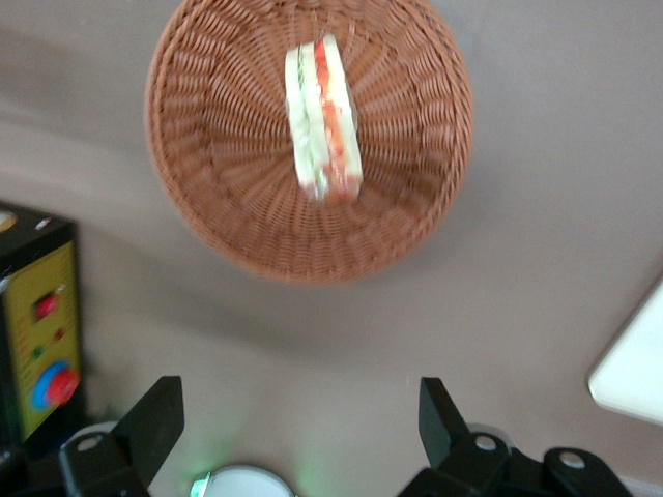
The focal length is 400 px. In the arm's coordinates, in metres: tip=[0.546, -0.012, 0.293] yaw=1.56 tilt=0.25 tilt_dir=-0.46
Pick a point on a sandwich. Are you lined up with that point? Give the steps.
Sandwich: at (322, 119)
Where the gripper would land: (349, 201)
Offset right in the image ~ -0.016 m
Offset up in the image ~ 0.088 m
Image right, in the arm's axes = (cos(yaw), sin(yaw)) = (cos(1.56), sin(1.56)) = (0.011, 1.000)
Image up, in the arm's axes = (-sin(yaw), cos(yaw)) = (-1.000, 0.011)
Move = offset right * image right + offset up * image up = -0.016 * (0.011, 1.000) + 0.088 * (-1.000, 0.011) = (-0.088, -0.015) m
Goal = tip + move = (0.546, -0.012) + (-0.088, -0.015) = (0.458, -0.027) m
Distance to move = sqrt((-0.088)**2 + (-0.015)**2) = 0.089 m
Lined up (within 0.02 m)? 0.089 >= 0.02, so no
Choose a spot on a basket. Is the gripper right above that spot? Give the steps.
Basket: at (206, 154)
Where the gripper would land: (349, 201)
Offset right in the image ~ -0.149 m
Offset up in the image ~ 0.048 m
Image right, in the arm's axes = (cos(yaw), sin(yaw)) = (cos(1.56), sin(1.56)) = (0.011, 1.000)
Image up, in the arm's axes = (-sin(yaw), cos(yaw)) = (-1.000, 0.011)
Move = offset right * image right + offset up * image up = -0.149 * (0.011, 1.000) + 0.048 * (-1.000, 0.011) = (-0.050, -0.148) m
Goal = tip + move = (0.546, -0.012) + (-0.050, -0.148) = (0.496, -0.160) m
Distance to move = sqrt((-0.050)**2 + (-0.148)**2) = 0.156 m
Lined up (within 0.02 m)? 0.156 >= 0.02, so no
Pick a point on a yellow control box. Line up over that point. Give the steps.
Yellow control box: at (42, 331)
Where the gripper would land: (349, 201)
Offset right in the image ~ -0.350 m
Offset up in the image ~ -0.144 m
Image right, in the arm's axes = (cos(yaw), sin(yaw)) = (cos(1.56), sin(1.56)) = (0.011, 1.000)
Image up, in the arm's axes = (-sin(yaw), cos(yaw)) = (-1.000, 0.011)
Move = offset right * image right + offset up * image up = -0.350 * (0.011, 1.000) + (-0.144) * (-1.000, 0.011) = (0.140, -0.352) m
Goal = tip + move = (0.546, -0.012) + (0.140, -0.352) = (0.686, -0.364) m
Distance to move = sqrt(0.140**2 + (-0.352)**2) = 0.379 m
Already lined up (within 0.02 m)? 0.379 >= 0.02, so no
